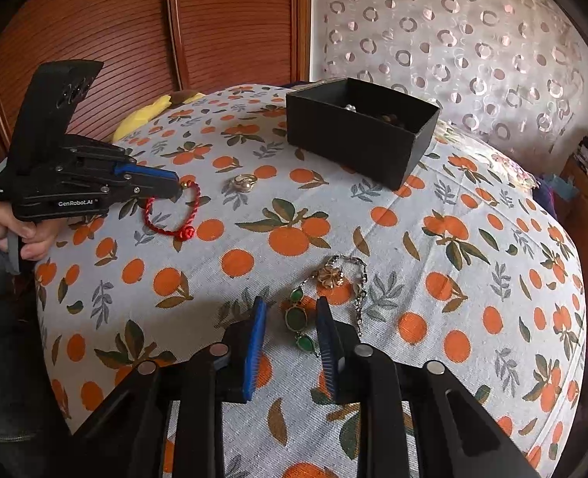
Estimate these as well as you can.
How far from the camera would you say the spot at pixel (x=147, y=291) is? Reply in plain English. The camera sees the spot at pixel (x=147, y=291) at a depth of 13 cm.
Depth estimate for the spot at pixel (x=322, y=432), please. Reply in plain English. The spot at pixel (x=322, y=432) lies at roughly 9 cm from the camera.
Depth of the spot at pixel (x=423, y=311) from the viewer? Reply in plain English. The camera sees the spot at pixel (x=423, y=311) at a depth of 13 cm.
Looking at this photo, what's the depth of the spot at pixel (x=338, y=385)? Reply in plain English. From the lens, the spot at pixel (x=338, y=385) is about 7 cm away.
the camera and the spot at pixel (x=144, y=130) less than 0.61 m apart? Yes.
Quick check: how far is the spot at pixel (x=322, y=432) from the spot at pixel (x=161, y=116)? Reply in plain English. In the real scene, the spot at pixel (x=322, y=432) and the spot at pixel (x=161, y=116) are separated by 47 cm, point to point.
